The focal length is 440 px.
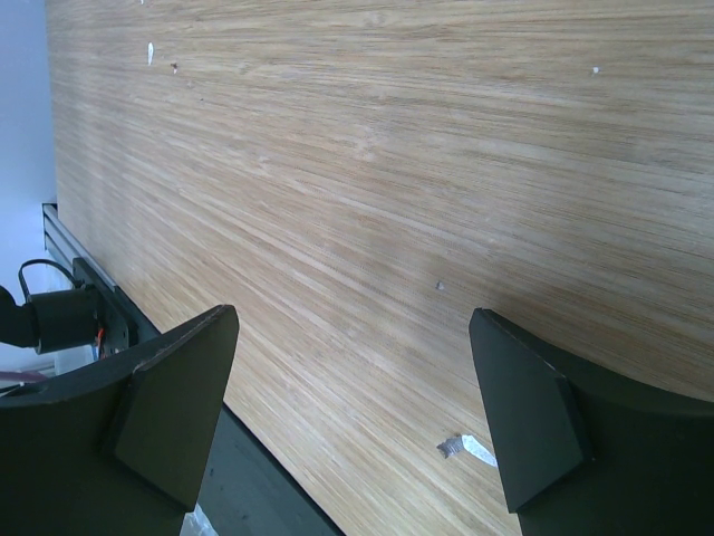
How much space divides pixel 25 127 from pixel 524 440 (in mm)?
772

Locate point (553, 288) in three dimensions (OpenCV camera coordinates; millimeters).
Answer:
(60, 6, 133)

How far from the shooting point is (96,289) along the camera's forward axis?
18.30 inches

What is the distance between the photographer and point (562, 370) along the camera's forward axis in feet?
0.30

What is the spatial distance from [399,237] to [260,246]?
0.10 metres

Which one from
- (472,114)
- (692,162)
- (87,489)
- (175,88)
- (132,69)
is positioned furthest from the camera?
(132,69)

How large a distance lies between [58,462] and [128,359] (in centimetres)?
3.4

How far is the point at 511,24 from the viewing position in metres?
0.13

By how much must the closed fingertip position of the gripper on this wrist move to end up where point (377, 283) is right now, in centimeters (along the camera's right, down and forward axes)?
(1.1, -1.1, 3.6)

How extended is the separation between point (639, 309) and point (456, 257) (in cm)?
5.9

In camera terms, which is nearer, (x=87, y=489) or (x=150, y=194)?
(x=87, y=489)

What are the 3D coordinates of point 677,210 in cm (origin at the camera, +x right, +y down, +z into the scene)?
(8.0, -1.4, 10.9)

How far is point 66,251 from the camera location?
0.59 m

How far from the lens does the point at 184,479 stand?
10.9 centimetres

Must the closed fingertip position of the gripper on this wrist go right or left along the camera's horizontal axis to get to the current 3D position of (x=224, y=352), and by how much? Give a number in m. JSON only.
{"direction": "left", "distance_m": 0.040}

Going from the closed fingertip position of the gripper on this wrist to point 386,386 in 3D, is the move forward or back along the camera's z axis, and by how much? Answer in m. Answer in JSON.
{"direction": "forward", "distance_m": 0.039}

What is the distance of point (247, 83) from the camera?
238 mm

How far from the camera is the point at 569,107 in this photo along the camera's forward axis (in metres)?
0.12

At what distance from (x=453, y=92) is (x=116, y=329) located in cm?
40.7

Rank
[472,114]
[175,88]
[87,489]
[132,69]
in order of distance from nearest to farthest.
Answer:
1. [87,489]
2. [472,114]
3. [175,88]
4. [132,69]

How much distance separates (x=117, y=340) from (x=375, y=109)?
14.84 inches

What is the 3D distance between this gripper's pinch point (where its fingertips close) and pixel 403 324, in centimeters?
3.6

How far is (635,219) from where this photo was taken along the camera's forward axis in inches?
4.55

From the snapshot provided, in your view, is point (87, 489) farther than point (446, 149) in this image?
No

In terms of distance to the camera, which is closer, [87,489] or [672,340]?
[87,489]

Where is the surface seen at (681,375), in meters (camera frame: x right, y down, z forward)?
(0.084, 0.028, 0.112)

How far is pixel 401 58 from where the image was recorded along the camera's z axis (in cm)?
16.4
